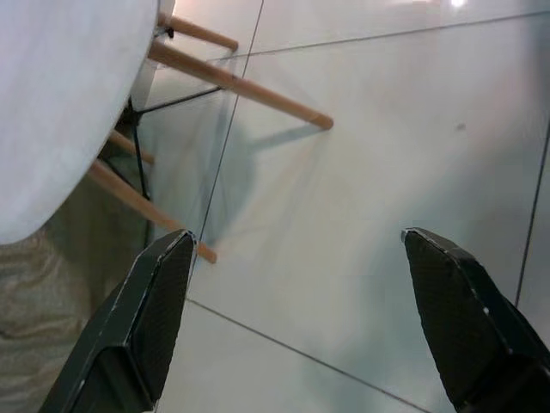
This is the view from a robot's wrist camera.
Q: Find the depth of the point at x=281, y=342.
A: 62.1 cm
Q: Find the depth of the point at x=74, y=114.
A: 39.7 cm
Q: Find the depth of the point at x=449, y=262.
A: 8.5 cm
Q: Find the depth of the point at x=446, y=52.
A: 57.7 cm
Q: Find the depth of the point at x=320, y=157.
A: 66.4 cm
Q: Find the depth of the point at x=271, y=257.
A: 67.5 cm
